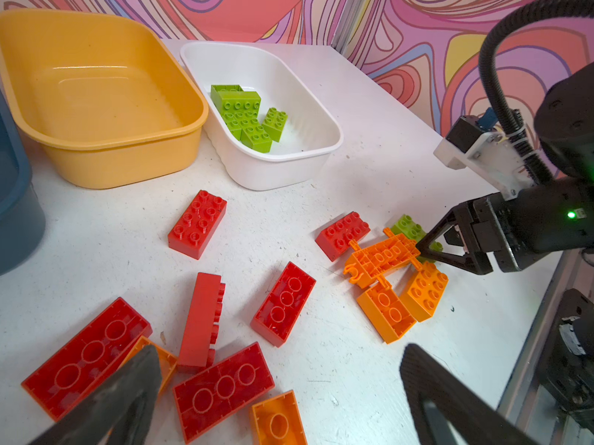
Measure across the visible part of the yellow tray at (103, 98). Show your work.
Physical size ≈ 17.2 cm
Opposite edges: (11, 112), (181, 67)
Size in the image = √((181 − 11)² + (112 − 67)²) = 176 px
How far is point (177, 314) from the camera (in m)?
0.212
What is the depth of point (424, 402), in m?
0.081
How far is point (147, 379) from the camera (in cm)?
9.2
